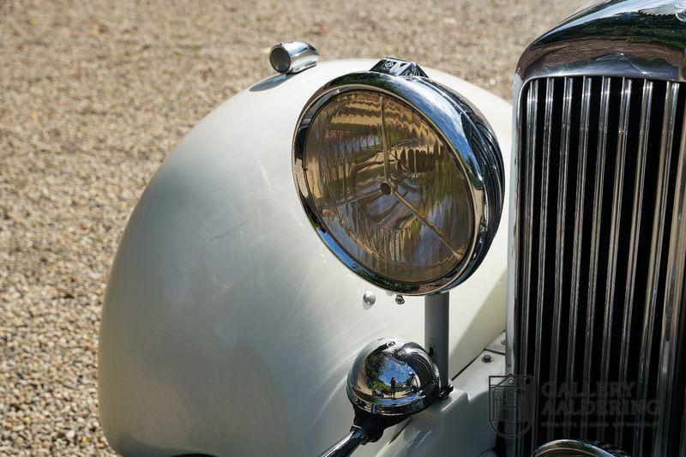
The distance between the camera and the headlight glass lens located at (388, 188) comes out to 1.21 m.
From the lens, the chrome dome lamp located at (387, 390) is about 1.26 m away.
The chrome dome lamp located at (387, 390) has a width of 0.08 m.
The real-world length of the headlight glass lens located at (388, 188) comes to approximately 0.21 m.
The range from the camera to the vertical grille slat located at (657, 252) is 1.24 m.
